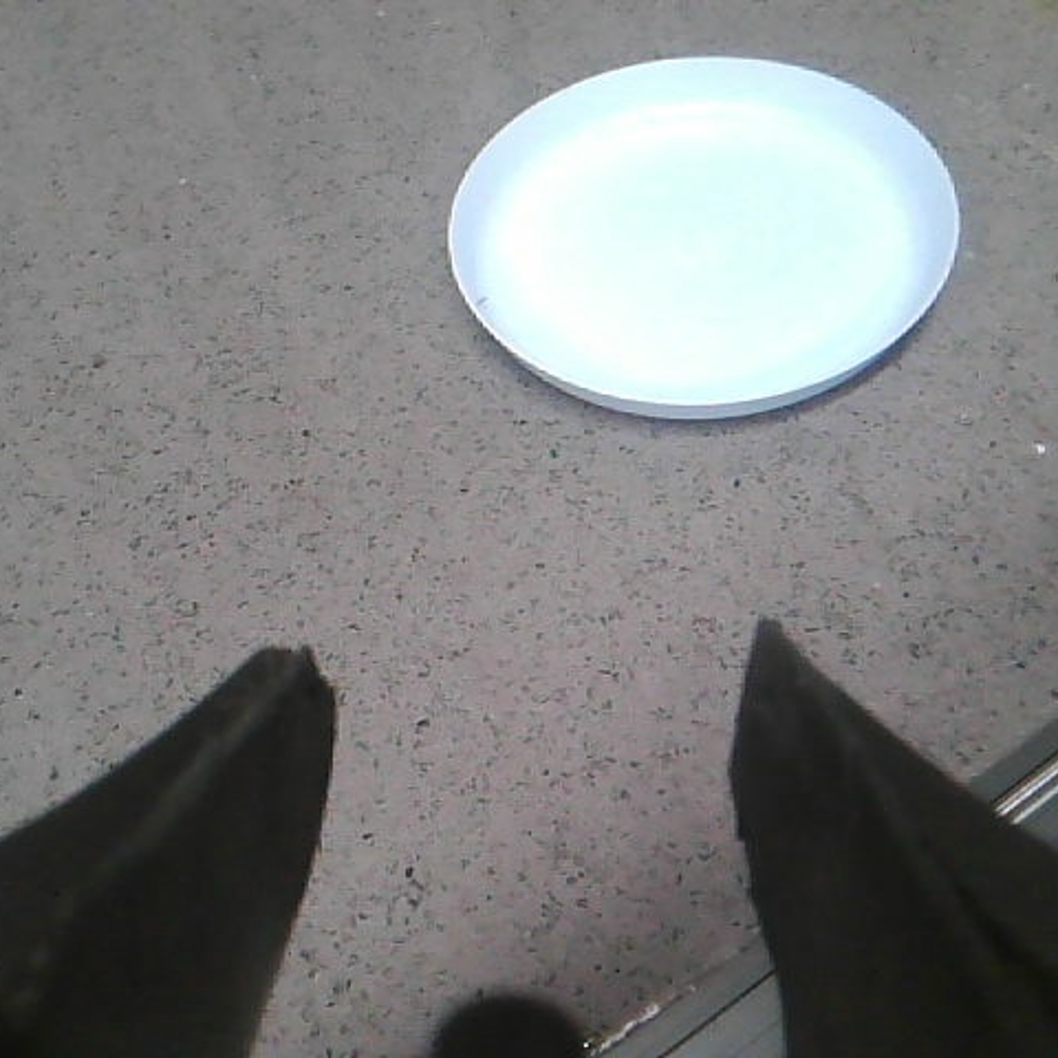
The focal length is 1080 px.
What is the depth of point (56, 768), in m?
0.318
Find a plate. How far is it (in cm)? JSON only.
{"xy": [695, 236], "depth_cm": 41.0}
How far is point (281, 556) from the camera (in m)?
0.352
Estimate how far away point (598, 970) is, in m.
0.271
